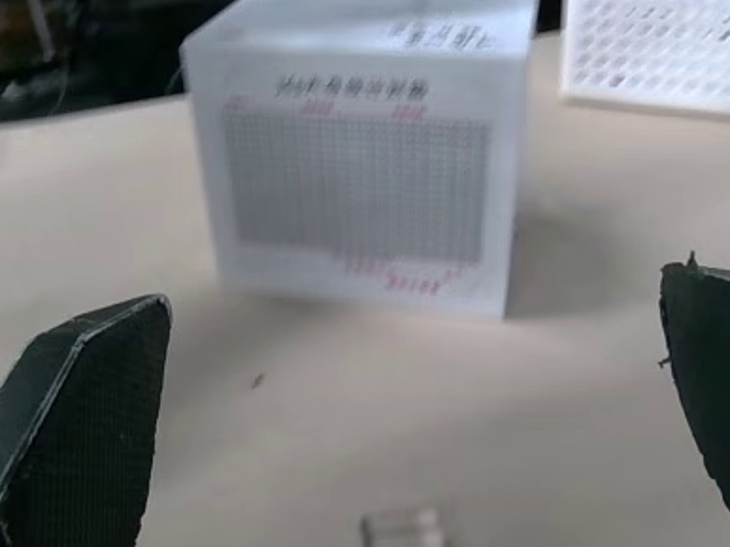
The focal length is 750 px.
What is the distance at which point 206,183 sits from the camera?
1.318 feet

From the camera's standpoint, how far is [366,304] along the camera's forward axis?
0.40m

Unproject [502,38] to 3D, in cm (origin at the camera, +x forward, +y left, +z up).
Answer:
(34.4, -6.3, 10.8)

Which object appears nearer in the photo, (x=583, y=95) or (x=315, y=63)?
(x=315, y=63)

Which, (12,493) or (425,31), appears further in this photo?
(425,31)

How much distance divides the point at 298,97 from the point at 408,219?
0.265 ft

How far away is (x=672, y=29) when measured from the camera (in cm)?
55.5

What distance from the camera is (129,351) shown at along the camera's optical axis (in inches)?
3.38

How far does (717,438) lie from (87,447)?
0.07 meters

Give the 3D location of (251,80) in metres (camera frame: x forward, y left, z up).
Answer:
(0.365, 0.056, 0.096)

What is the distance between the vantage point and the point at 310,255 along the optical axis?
0.40 m

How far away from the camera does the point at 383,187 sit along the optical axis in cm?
36.8

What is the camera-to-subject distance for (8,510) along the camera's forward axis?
0.06 metres

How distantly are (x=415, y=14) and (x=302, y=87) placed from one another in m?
0.08

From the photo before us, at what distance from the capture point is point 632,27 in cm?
56.8

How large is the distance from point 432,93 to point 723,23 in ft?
1.04

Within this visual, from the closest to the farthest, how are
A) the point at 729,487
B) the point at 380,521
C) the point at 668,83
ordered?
1. the point at 729,487
2. the point at 380,521
3. the point at 668,83

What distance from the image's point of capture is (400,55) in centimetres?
33.6

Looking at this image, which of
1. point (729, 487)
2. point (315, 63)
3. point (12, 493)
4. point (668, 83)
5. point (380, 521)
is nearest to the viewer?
point (12, 493)

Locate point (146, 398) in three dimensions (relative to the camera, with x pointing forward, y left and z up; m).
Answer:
(0.090, 0.027, -0.015)

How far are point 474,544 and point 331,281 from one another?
166 millimetres

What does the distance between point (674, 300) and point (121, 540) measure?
0.240 ft

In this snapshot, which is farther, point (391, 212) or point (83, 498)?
point (391, 212)
